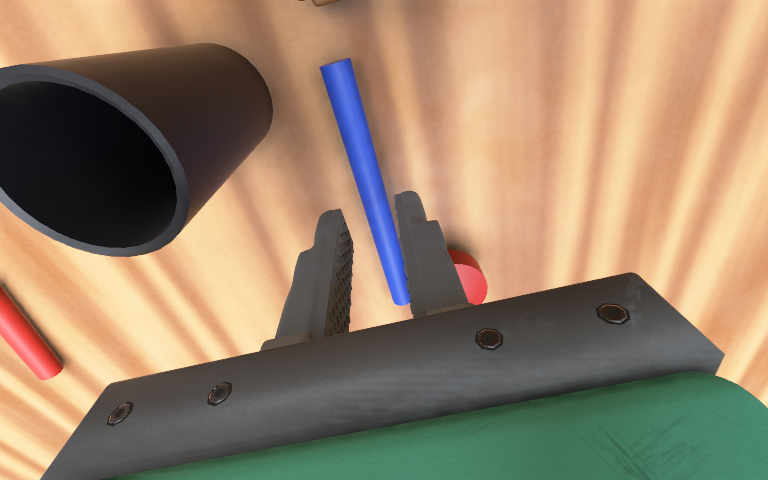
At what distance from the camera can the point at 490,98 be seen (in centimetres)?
16.1

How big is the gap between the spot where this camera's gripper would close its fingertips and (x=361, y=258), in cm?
6.1

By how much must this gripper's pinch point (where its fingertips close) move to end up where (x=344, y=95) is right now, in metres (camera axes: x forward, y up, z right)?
(-0.008, 0.053, -0.012)

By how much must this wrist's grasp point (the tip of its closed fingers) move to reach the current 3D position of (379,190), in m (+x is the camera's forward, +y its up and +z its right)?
(0.018, 0.016, 0.003)

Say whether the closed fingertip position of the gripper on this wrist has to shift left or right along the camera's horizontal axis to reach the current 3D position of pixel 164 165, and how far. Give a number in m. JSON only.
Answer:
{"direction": "left", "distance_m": 0.082}

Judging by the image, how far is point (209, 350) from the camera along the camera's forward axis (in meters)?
0.25

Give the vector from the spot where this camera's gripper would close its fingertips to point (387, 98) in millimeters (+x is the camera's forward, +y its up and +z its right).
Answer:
(7, 58, 7)

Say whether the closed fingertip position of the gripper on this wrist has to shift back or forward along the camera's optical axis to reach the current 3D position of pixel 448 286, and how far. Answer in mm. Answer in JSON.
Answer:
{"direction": "back", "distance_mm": 63}

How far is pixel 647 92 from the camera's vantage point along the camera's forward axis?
0.16 m

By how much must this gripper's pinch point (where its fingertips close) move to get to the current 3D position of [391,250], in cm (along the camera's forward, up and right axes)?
(3.7, -1.5, 0.9)

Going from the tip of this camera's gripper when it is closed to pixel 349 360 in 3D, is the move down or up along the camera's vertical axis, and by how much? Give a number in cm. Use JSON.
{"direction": "down", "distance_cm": 3.1}

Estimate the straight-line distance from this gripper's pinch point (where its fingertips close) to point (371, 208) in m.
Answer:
0.02

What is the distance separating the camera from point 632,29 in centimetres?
14.8

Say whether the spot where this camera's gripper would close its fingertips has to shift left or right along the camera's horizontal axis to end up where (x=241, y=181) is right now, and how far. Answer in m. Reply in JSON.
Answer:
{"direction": "left", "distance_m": 0.070}

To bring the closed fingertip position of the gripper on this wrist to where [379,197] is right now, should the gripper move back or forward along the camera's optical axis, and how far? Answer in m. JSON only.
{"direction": "forward", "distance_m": 0.020}

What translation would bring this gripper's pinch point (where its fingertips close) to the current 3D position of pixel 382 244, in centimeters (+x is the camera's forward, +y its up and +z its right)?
(3.5, -1.2, 0.4)

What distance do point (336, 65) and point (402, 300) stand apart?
0.14 meters

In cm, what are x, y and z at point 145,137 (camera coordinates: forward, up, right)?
(13.3, 4.1, -9.5)
